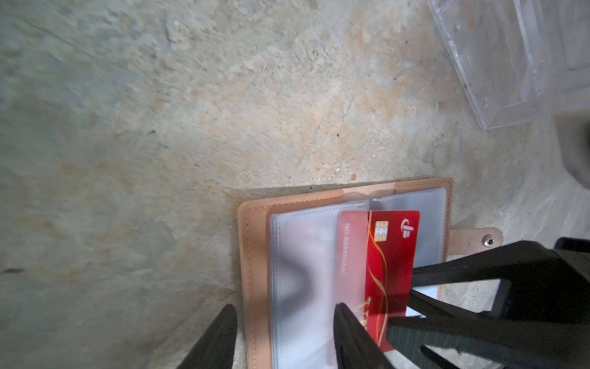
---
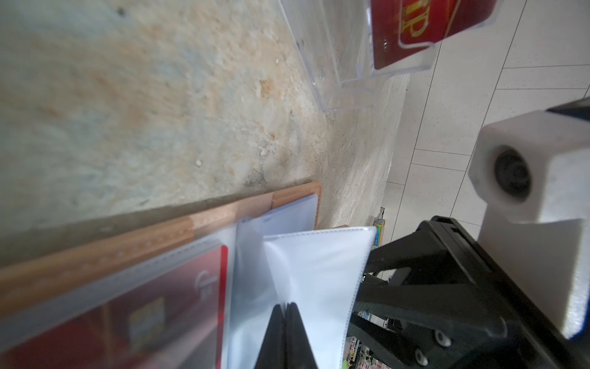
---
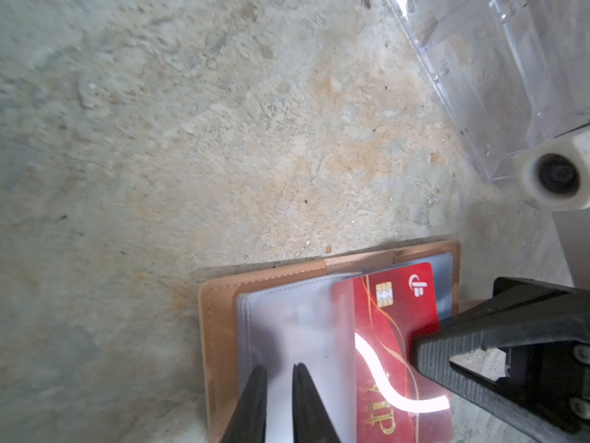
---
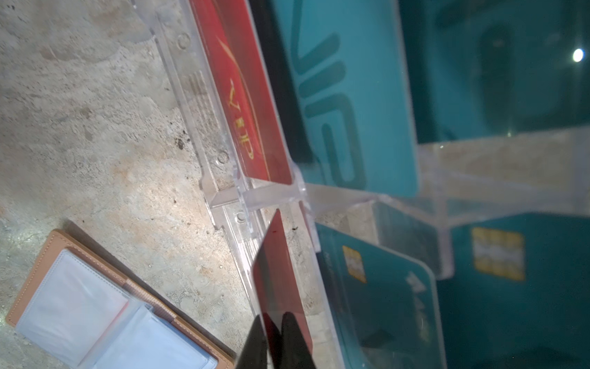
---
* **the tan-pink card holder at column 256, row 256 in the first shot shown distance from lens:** 10 cm
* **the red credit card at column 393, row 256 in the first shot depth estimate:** 13 cm
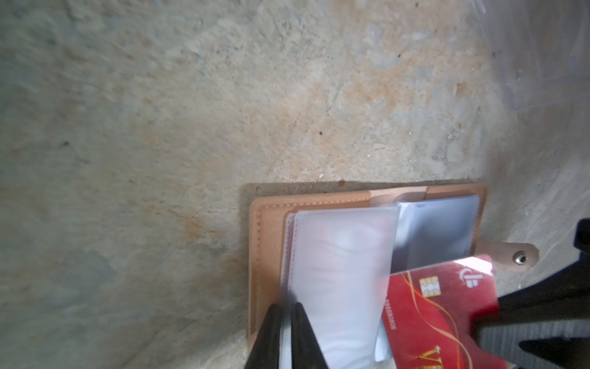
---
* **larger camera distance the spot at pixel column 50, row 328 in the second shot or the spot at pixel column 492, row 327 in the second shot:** the spot at pixel column 492, row 327 in the second shot
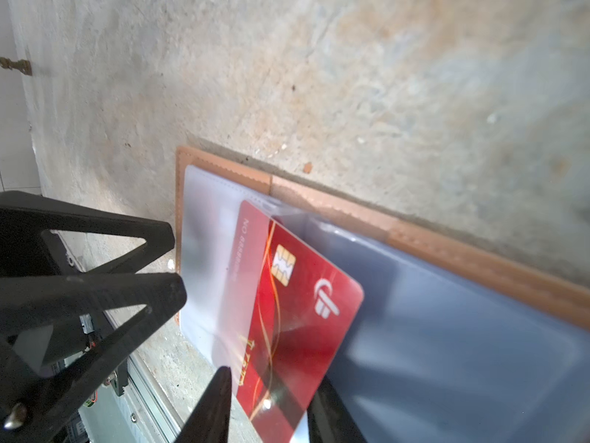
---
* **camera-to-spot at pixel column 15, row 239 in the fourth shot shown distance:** 15 cm
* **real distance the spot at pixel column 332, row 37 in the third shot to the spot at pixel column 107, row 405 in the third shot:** 16 cm
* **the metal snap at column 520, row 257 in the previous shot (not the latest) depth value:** 14 cm
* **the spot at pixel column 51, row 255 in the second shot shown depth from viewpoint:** 4 cm
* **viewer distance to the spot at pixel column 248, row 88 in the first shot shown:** 9 cm
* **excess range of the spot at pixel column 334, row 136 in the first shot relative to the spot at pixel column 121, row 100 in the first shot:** 4 cm
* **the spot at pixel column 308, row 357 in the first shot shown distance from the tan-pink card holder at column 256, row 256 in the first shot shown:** 7 cm
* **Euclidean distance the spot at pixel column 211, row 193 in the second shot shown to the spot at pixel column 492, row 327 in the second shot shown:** 13 cm
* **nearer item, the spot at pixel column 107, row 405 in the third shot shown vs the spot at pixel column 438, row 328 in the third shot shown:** the spot at pixel column 107, row 405 in the third shot shown
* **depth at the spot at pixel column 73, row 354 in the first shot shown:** 8 cm
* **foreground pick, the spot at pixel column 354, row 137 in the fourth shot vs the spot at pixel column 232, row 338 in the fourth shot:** the spot at pixel column 354, row 137 in the fourth shot
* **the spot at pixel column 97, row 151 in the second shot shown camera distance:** 4 cm
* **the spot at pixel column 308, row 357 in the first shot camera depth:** 12 cm
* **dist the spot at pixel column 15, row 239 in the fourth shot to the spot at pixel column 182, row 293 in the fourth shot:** 13 cm
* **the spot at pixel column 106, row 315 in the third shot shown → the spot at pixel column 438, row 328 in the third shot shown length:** 16 cm
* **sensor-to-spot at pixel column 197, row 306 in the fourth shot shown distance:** 17 cm
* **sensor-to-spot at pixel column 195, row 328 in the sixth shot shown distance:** 14 cm
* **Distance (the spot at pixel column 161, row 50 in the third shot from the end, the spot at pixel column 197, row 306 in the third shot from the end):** 16 cm
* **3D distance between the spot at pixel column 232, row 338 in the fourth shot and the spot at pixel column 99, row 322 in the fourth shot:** 10 cm
